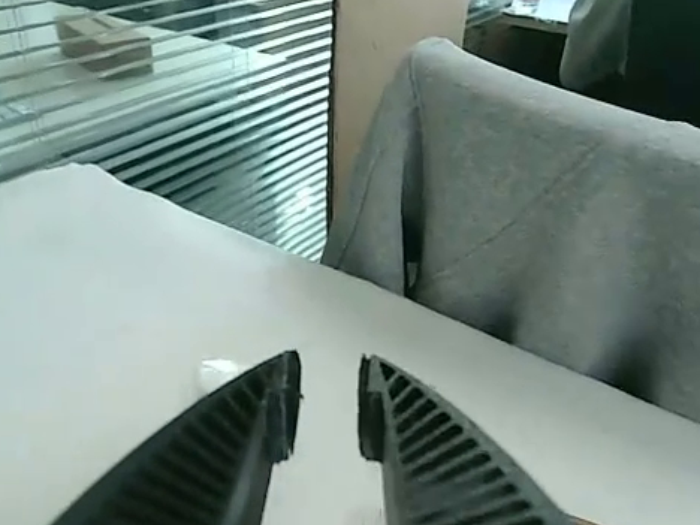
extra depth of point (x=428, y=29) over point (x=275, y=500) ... 85 cm.
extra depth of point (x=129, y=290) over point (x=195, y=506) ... 47 cm.
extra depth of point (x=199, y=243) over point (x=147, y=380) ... 15 cm.
